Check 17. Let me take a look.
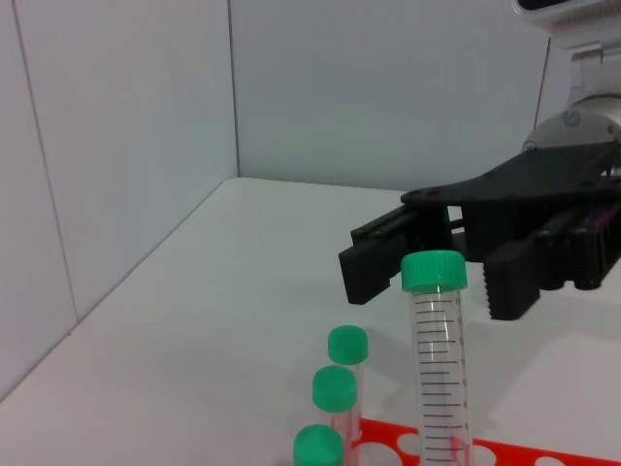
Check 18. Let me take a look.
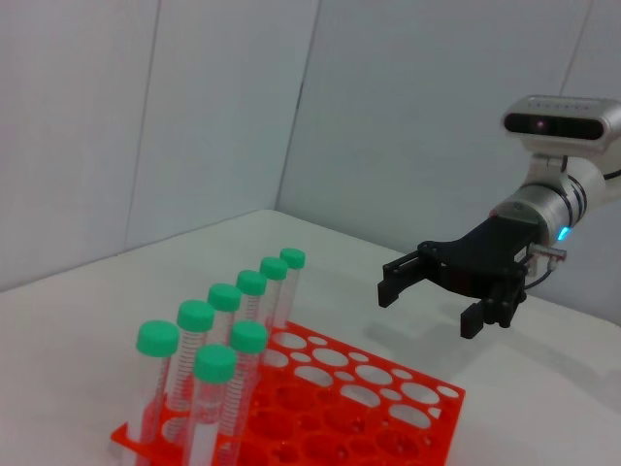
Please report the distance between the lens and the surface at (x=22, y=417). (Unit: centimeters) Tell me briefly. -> Somewhere near 40.6 centimetres.
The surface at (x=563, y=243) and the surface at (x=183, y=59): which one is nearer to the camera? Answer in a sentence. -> The surface at (x=183, y=59) is nearer.
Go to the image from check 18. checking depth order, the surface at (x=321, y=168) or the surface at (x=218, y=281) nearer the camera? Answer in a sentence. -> The surface at (x=218, y=281) is the nearer one.
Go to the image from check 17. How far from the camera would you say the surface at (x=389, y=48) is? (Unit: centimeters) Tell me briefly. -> 72.9 centimetres or so.
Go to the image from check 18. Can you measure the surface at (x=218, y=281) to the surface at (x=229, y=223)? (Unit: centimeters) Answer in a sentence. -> My estimate is 22.0 centimetres.
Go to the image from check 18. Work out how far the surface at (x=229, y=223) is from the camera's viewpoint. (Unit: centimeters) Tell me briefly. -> 89.8 centimetres, roughly.
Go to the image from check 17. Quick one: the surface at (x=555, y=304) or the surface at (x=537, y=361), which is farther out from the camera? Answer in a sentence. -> It would be the surface at (x=555, y=304).
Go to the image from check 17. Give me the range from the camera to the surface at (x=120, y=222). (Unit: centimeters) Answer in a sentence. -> It's about 56.4 centimetres away.
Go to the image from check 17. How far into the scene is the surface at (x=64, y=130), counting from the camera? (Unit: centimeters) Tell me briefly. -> Roughly 46.6 centimetres from the viewpoint.
